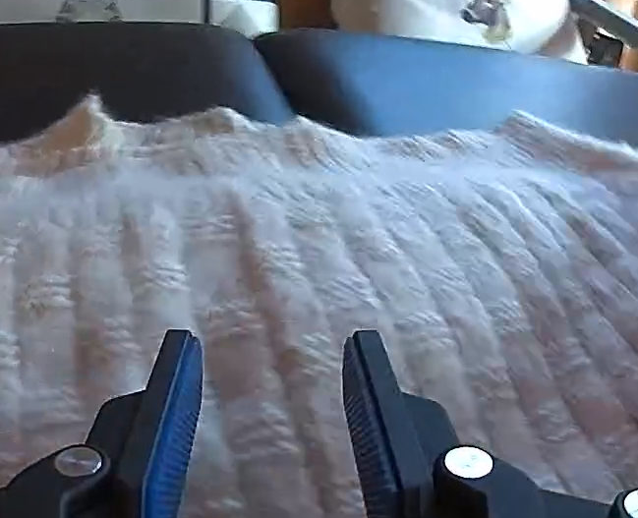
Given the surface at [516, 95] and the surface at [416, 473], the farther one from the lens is the surface at [516, 95].
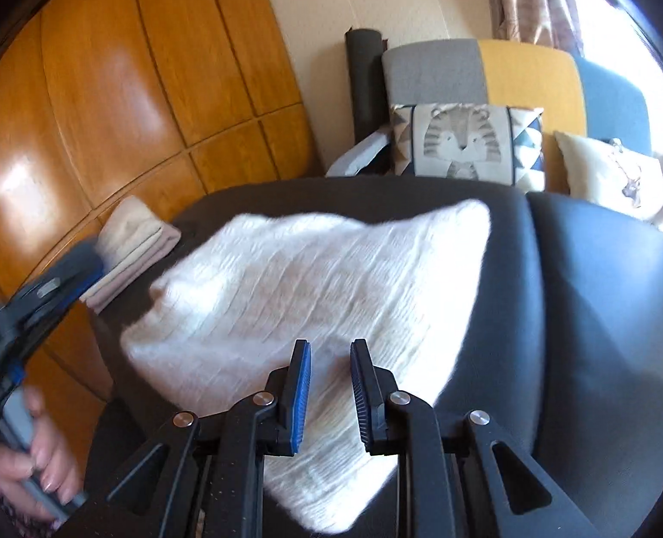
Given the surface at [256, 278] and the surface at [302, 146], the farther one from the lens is the surface at [302, 146].
